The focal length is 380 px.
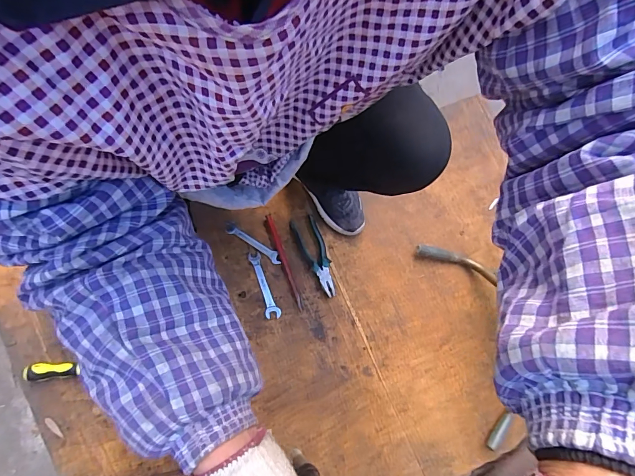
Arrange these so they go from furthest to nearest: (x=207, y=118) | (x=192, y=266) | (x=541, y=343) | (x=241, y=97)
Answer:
(x=192, y=266) > (x=207, y=118) > (x=241, y=97) > (x=541, y=343)

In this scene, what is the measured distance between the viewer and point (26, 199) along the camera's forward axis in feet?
0.738

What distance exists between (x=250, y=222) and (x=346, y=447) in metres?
0.550

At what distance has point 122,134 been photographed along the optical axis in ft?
0.636

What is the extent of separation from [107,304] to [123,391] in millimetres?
58

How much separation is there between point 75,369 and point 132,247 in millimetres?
603

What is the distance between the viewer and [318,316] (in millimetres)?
871

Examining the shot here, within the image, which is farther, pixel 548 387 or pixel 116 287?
pixel 116 287

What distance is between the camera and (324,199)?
0.885 m

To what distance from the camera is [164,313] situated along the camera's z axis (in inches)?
10.24

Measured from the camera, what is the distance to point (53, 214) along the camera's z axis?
0.785 ft

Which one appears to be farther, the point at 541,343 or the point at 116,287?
the point at 116,287

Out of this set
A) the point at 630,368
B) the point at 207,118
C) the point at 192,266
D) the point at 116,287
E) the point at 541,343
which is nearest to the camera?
the point at 630,368

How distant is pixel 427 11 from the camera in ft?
0.716

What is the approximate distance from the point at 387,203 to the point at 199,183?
73.4 cm

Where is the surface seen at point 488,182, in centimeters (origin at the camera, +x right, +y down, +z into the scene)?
(45.7, -14.7, 103.4)

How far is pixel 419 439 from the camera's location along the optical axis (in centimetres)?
86.5

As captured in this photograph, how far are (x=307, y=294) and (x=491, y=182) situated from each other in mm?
583

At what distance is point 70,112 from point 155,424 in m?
0.183

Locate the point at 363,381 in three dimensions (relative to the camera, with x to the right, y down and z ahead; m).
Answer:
(0.105, 0.329, 0.862)

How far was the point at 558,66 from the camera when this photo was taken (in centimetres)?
19.8

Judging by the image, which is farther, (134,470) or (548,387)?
(134,470)

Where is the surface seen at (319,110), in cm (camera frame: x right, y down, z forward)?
(0.2, -9.3, 28.4)
